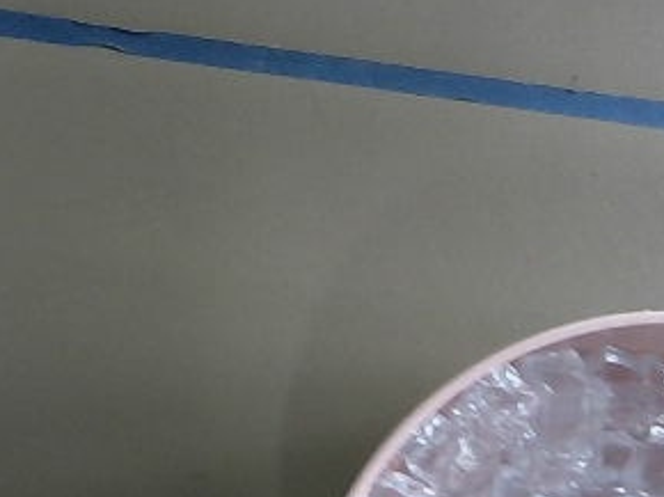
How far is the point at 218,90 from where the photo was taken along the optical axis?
0.390 metres

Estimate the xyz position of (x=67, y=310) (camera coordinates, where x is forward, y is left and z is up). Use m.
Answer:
(0.390, 0.097, -0.023)

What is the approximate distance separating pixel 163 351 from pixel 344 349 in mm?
67

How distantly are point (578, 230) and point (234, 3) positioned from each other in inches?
6.03

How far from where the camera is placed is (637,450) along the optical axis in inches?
13.66

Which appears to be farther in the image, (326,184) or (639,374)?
(326,184)

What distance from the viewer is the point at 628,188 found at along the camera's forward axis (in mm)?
396

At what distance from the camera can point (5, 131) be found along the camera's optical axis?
38.7cm

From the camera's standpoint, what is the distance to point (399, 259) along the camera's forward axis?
0.394m

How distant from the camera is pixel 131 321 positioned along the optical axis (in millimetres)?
391

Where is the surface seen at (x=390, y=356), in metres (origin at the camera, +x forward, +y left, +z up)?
(0.394, -0.022, -0.040)

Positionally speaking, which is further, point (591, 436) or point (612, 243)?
point (612, 243)

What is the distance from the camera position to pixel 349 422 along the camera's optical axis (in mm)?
394

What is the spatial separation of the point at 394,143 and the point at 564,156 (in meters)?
0.064

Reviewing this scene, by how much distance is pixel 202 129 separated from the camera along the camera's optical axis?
15.36 inches

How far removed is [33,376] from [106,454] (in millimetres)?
39

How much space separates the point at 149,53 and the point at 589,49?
0.164 meters

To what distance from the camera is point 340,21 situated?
39.1 centimetres

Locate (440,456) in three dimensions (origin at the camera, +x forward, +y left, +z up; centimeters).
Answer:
(34.4, -3.5, -6.8)

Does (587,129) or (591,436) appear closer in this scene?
(591,436)

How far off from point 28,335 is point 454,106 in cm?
17.8
